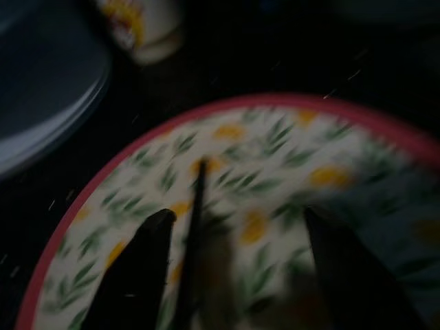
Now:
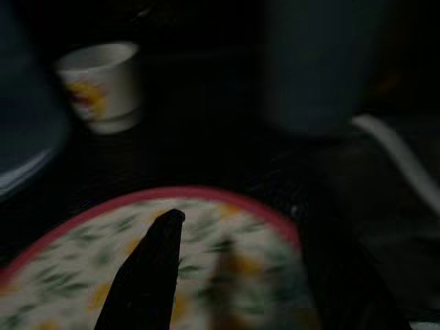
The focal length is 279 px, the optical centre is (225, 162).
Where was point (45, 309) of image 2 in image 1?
[117, 233]
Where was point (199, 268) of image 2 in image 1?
[273, 185]
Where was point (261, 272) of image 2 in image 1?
[354, 183]
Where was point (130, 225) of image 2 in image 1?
[189, 145]
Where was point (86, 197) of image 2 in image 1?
[140, 126]
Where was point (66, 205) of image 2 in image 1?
[121, 137]
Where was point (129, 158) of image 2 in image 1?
[178, 82]
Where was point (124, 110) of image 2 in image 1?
[165, 29]
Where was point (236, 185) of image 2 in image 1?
[305, 94]
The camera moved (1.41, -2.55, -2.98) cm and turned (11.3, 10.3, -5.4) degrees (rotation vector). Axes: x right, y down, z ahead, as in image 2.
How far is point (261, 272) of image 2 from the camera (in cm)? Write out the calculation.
Match in image 1: (354, 183)
Lens distortion: small
With the camera's turn undone = (354, 183) rotated by (-11.3, -10.3, 5.4) degrees = (296, 246)
Parallax in x = 296 − 261 = 35 px
Pixels from centre = 296 − 225 = 71 px
Depth = (focal length × move right − pixels from centre × move ahead) / parallax = (279 × 1.41 − 71 × (-2.98)) / 35 = (393.39 − (-211.58)) / 35 = 604.97 / 35 = 17.3 cm
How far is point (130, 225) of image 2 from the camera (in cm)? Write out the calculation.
Match in image 1: (189, 145)
Lens distortion: small
With the camera's turn undone = (189, 145) rotated by (-11.3, -10.3, 5.4) degrees = (135, 195)
Parallax in y = 195 − 225 = -30 px
Pixels from centre = 195 − 162 = 33 px
Depth = (focal length × move down − pixels from centre × move ahead) / parallax = (279 × (-2.55) − 33 × (-2.98)) / (-30) = (-711.45 − (-98.34)) / (-30) = -613.11 / (-30) = 20.4 cm
